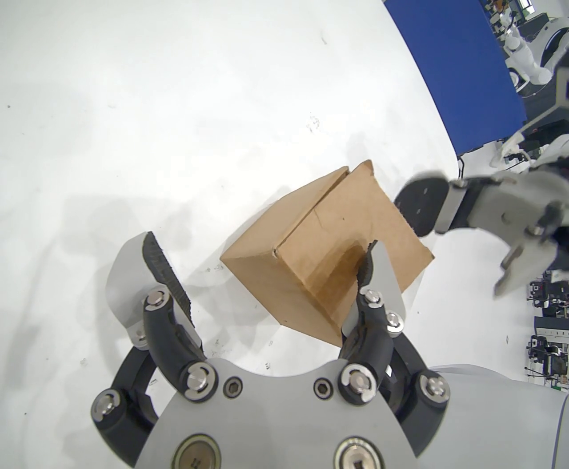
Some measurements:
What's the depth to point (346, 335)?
Maybe 0.082 m.
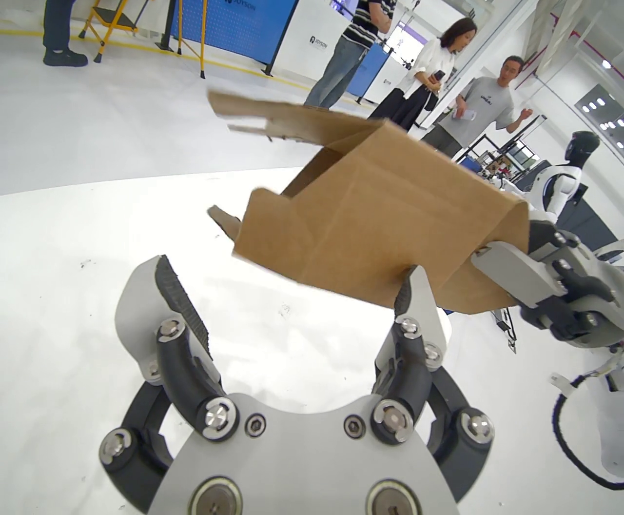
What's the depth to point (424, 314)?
Maybe 0.094 m.
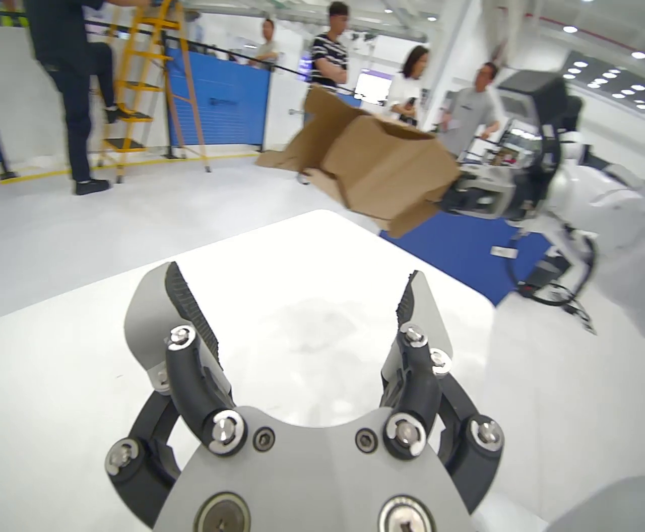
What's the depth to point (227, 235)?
Maybe 1.752 m.
